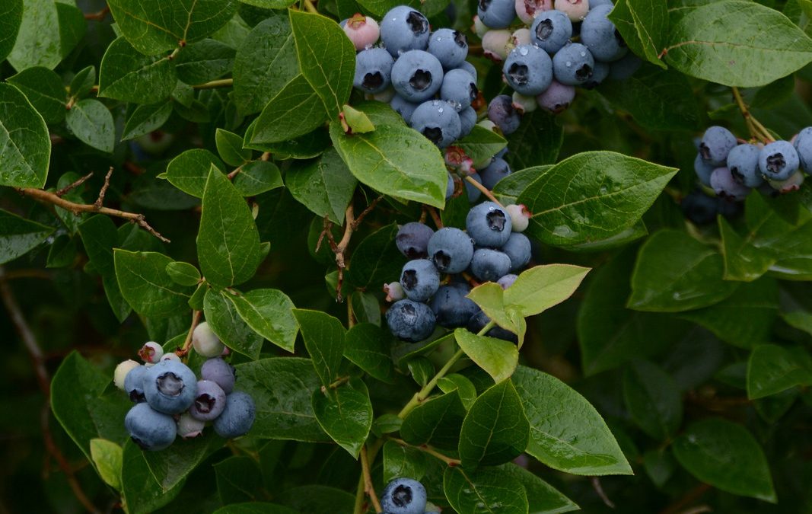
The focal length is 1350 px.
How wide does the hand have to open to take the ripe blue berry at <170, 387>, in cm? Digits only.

1.4

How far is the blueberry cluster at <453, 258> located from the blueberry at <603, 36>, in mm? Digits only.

88

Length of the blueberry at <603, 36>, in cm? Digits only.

1.6

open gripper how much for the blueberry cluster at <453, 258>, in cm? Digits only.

4.2

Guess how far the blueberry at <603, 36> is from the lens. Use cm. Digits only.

40.0

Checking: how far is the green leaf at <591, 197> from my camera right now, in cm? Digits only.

38.0

